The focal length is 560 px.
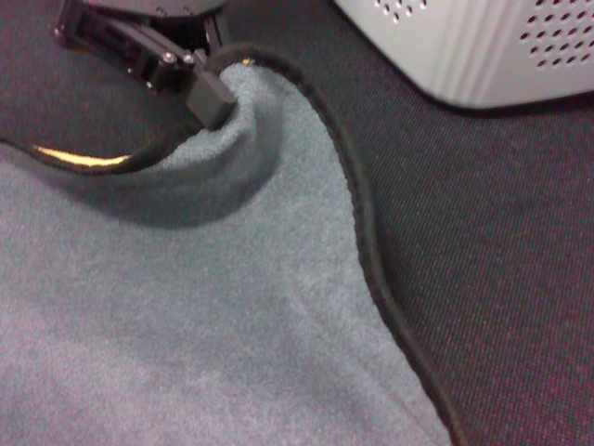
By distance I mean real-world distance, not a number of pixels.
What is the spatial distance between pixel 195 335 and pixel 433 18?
240 mm

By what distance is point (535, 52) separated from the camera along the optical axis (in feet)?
1.162

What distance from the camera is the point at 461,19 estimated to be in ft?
1.109

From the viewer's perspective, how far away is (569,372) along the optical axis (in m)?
0.271

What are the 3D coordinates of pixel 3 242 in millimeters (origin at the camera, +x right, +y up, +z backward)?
(-152, -9, -287)

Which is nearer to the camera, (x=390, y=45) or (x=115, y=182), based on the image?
(x=115, y=182)

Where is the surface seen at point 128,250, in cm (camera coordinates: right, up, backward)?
(-9.1, -1.3, -29.3)

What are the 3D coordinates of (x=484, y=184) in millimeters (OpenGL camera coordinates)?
(112, 25, -349)

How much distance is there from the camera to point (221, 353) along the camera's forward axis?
0.854ft

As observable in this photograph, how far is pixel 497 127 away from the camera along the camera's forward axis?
1.268 ft

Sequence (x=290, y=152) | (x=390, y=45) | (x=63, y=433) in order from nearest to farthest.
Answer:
(x=63, y=433)
(x=290, y=152)
(x=390, y=45)

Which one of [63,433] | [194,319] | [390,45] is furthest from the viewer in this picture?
[390,45]

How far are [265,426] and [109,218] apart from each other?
14.2cm

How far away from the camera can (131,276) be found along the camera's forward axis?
0.283m

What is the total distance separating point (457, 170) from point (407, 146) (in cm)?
3.5

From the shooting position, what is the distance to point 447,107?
396mm

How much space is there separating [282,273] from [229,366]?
53mm

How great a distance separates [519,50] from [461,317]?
174 mm

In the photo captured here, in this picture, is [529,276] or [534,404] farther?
[529,276]

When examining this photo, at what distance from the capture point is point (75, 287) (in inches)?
10.85

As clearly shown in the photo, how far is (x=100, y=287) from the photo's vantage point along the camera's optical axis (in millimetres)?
278

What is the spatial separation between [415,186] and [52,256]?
0.206 metres

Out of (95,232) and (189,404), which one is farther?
(95,232)
